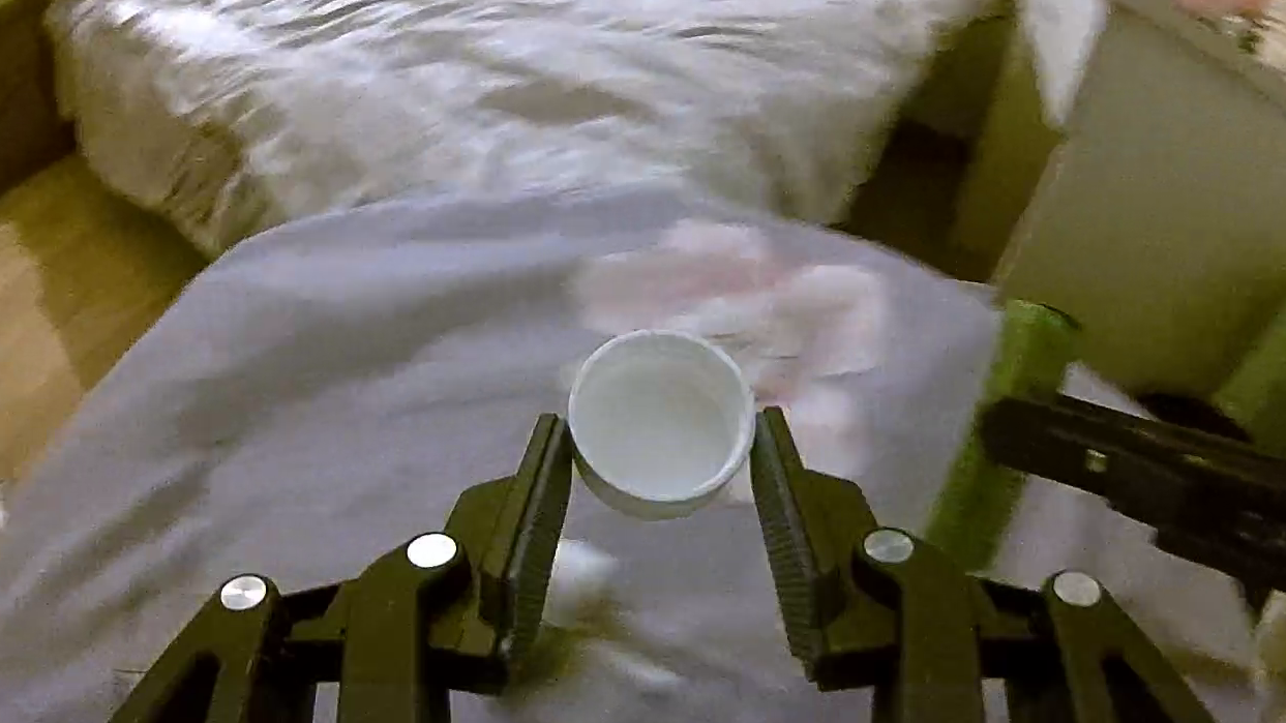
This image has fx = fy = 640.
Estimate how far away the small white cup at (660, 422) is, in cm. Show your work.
Actual size ≈ 3.8 cm
Edge pixels: (648, 519), (672, 332)
Size in the image = sqrt((672 - 648)^2 + (519 - 332)^2) = 189 px
Depth = focal length * actual size / size in the image = 640 * 3.8 / 189 = 12.9 cm
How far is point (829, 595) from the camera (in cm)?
7.1
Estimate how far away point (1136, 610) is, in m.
0.185
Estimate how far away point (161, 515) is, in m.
0.172
